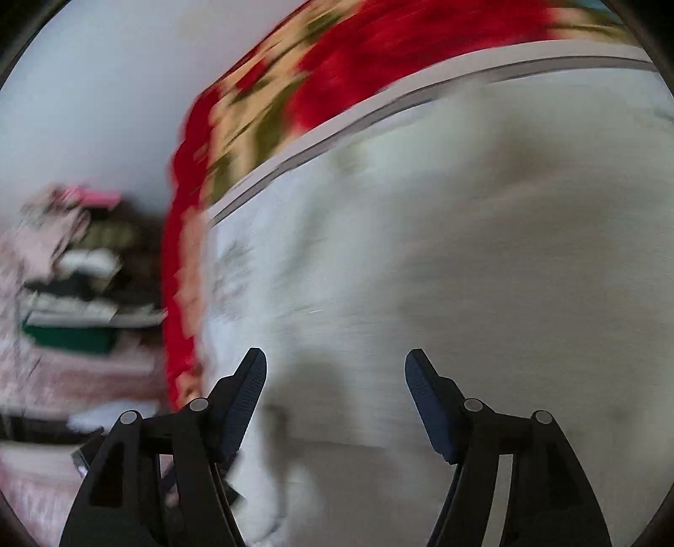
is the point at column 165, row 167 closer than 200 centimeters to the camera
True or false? true
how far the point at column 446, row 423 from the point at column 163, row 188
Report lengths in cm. Approximately 158.3 centimeters.
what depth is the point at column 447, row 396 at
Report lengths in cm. 7.7 centimeters, roughly.
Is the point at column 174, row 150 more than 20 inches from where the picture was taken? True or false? true
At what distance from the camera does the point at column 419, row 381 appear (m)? Maybe 0.092 meters.
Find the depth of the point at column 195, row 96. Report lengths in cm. Around 67.4 centimeters.
